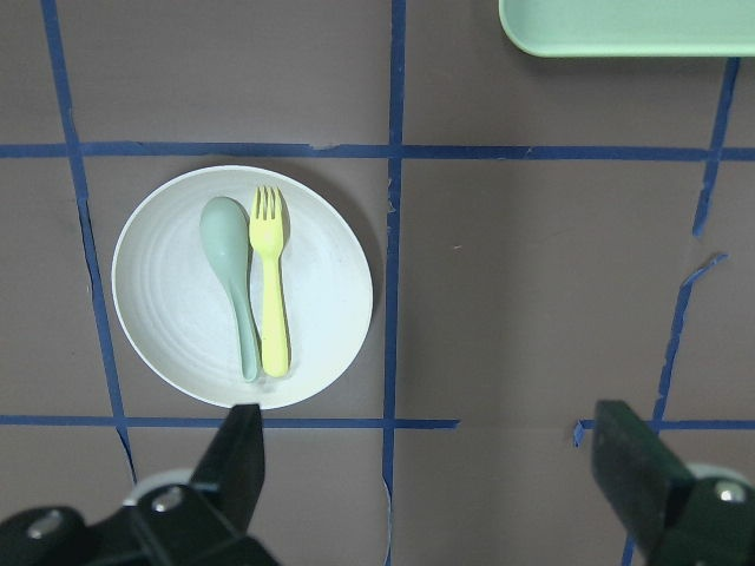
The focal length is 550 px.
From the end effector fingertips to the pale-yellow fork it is 11 in.
